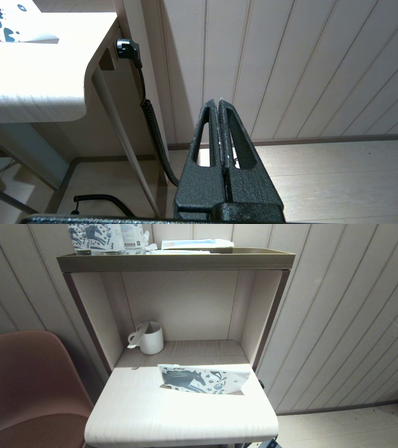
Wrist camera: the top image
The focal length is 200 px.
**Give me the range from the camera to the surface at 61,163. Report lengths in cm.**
118.0 cm

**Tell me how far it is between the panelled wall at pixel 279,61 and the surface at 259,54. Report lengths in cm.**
10.4 cm

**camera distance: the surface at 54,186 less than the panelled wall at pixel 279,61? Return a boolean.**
false

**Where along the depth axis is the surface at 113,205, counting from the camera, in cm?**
112.4 cm

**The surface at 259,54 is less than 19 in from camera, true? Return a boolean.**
false

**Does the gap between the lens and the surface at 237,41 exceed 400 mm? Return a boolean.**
true

